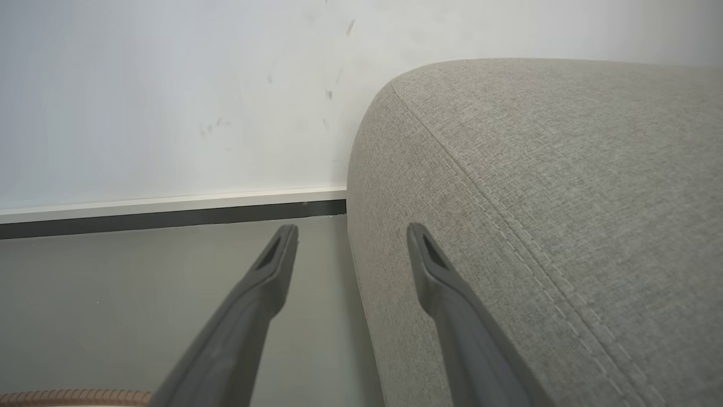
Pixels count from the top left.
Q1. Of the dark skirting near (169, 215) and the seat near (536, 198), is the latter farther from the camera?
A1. no

